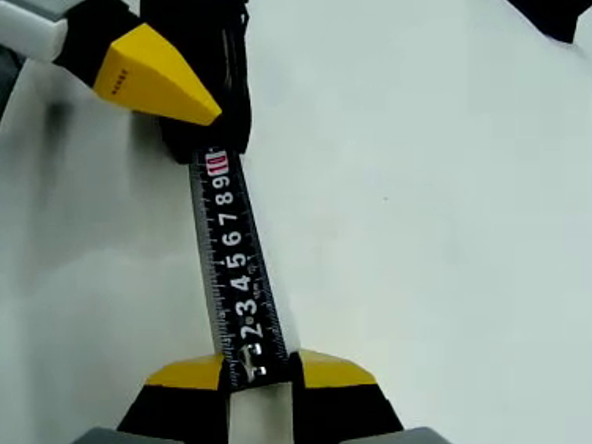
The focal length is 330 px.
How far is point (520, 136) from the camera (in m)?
0.174
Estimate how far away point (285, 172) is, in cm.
16.7
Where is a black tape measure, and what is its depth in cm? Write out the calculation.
Location: (240, 295)
Opposite edges: (204, 275), (263, 260)
Apparent span = √((263 - 204)² + (275 - 260)²) = 61 px
Actual span ≈ 2.5 cm
Distance from the camera = focal length · actual span / apparent span = 330 · 2.5 / 61 = 13.5 cm
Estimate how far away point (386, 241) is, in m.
0.146
